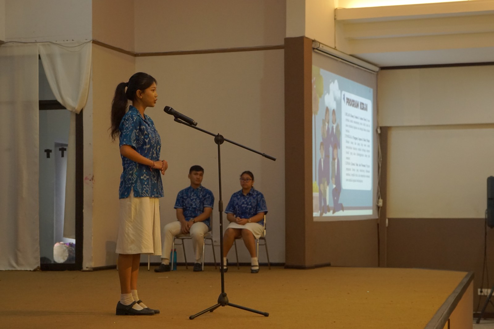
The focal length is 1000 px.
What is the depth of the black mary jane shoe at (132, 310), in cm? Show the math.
Opposite edges: (115, 312), (154, 312)
Actual size across the line of sight: about 26.4 cm
Size in the image = 154 - 115 = 39 px
Depth = focal length * actual size / size in the image = 1000 * 26.4 / 39 = 676.9 cm
